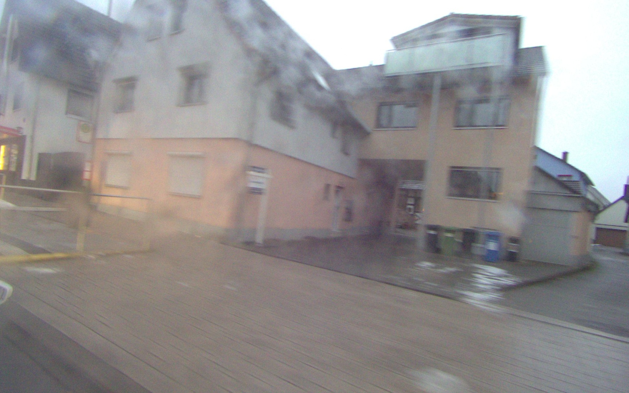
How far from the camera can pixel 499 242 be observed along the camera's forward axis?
1136 cm

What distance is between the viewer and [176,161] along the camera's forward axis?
10296 millimetres

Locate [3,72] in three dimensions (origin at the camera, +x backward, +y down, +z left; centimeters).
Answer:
(-1897, -752, 1833)

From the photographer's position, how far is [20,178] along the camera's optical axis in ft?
49.2

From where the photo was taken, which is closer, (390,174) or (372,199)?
(372,199)

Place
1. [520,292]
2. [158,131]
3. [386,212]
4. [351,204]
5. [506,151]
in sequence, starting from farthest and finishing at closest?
[386,212] > [351,204] > [506,151] > [158,131] > [520,292]

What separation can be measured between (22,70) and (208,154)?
1218cm

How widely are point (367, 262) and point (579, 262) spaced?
36.8 feet

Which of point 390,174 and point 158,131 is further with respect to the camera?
point 390,174

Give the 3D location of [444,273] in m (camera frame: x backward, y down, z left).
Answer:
(-8.28, 1.68, -3.30)

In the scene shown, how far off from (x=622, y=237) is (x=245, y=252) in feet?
174

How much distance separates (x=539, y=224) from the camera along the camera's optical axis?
1361 cm

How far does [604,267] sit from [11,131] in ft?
97.1

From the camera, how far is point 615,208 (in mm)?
44804

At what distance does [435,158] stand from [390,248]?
15.7 feet

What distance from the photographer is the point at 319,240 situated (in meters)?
12.6

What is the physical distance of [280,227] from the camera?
11.0 m

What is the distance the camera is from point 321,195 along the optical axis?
13.3 m

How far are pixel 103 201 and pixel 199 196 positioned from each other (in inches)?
218

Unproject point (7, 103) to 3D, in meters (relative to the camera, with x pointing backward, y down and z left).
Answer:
(-17.58, -5.31, 16.77)

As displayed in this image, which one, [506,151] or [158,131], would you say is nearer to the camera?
[158,131]

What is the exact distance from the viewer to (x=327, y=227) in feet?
45.9

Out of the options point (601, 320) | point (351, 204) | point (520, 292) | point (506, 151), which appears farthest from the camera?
point (351, 204)
